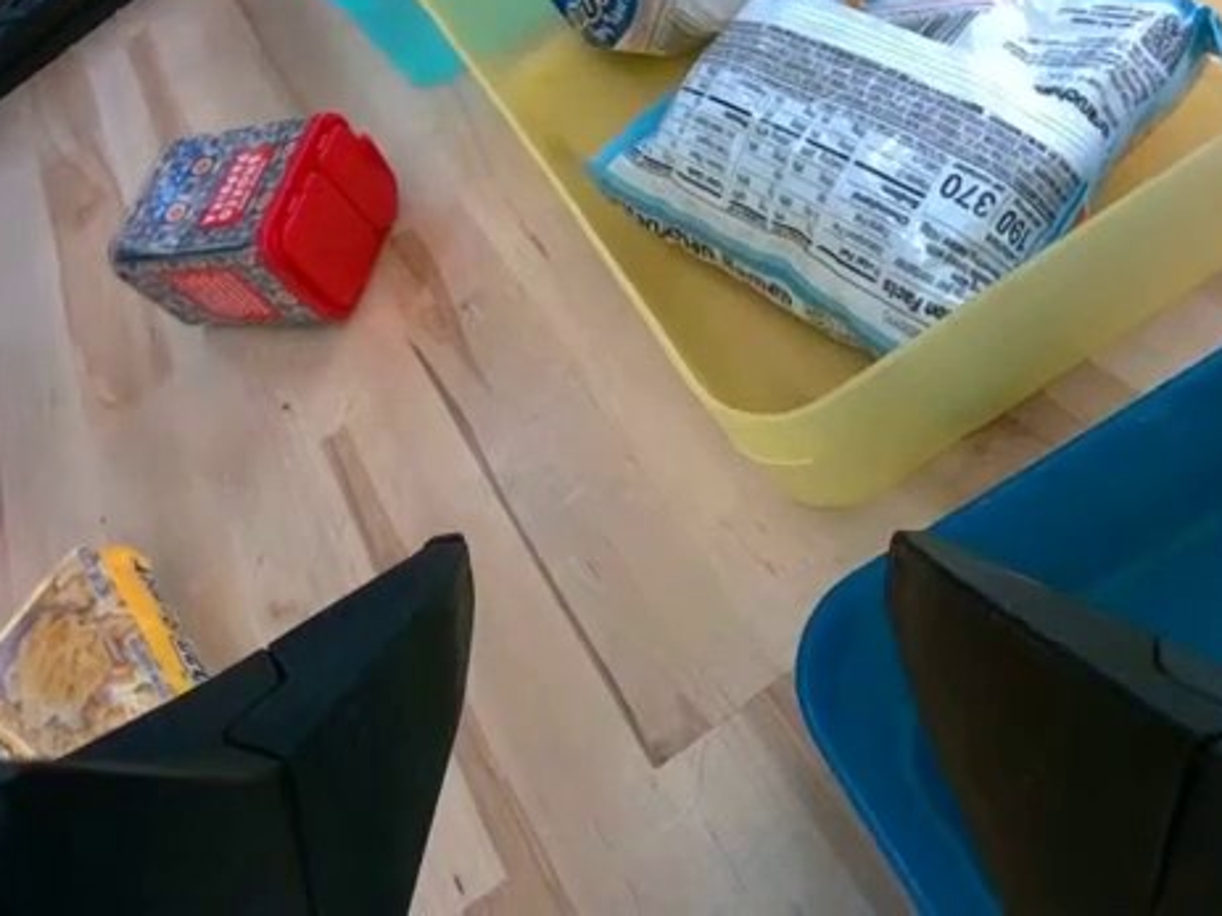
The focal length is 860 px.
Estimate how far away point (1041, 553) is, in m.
0.160
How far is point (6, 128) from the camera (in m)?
0.505
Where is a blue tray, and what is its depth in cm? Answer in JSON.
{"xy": [1178, 518], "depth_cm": 17.8}
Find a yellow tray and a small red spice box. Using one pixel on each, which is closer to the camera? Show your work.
Yellow tray: pixel (808, 418), depth ≈ 15.9 cm
Small red spice box: pixel (249, 241), depth ≈ 28.1 cm
Comparison: 15.9 < 28.1
Answer: yellow tray
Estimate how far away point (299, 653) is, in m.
0.074
